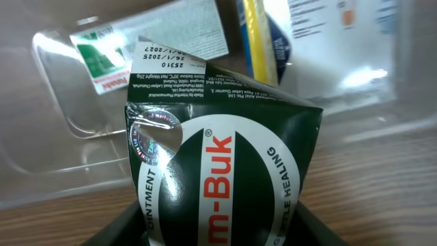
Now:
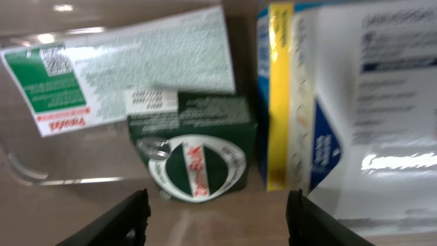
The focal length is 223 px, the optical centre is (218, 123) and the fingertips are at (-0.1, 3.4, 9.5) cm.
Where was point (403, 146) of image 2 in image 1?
[326, 33]
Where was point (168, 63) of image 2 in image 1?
[180, 31]
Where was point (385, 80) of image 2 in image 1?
out of view
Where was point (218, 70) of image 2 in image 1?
[214, 31]
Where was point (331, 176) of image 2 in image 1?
[288, 66]
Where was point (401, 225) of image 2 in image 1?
[346, 98]
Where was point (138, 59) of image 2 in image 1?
[160, 31]
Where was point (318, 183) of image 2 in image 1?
[282, 74]
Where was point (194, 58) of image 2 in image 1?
[197, 25]
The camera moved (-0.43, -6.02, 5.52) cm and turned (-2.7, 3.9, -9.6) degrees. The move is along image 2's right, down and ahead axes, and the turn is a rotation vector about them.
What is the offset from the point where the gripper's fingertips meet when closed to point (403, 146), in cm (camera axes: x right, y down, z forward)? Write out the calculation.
Same point in image 1: (326, 33)
Lens distortion: small
Without the rotation = (326, 33) rotated by (2.7, -3.9, 9.6) degrees = (324, 42)
Parallax in y = 42 − 146 = -104 px
Pixels from centre = 42 − 123 = -81 px
Depth = (focal length × move down − pixels from centre × move ahead) / parallax = (223 × (-6.02) − (-81) × 5.52) / (-104) = (-1342.46 − (-447.12)) / (-104) = -895.34 / (-104) = 8.6 cm
Right of the camera ≈ 7.3 cm
Down from the camera ≈ 0.9 cm
From the fingertips = (right, down, depth) − fingertips = (7.3, 0.9, 8.6) − (-0.1, 3.4, 9.5) = (7.4, -2.5, -0.9) cm
Would the fingertips close on that exact spot? no
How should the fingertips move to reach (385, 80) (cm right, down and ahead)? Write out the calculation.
Same point in image 1: out of view, so can't triangulate
Estimated depth ≈ 7.5 cm
Right of the camera = (x − centre x) × depth / focal length = (385 − 218) × 7.5 / 223 = 5.6 cm
Down from the camera = (y − centre y) × depth / focal length = (80 − 123) × 7.5 / 223 = -1.4 cm
From the fingertips = (right, down, depth) − fingertips = (5.6, -1.4, 7.5) − (-0.1, 3.4, 9.5) = (5.7, -4.8, -2.0) cm
Would the fingertips close on that exact spot? no
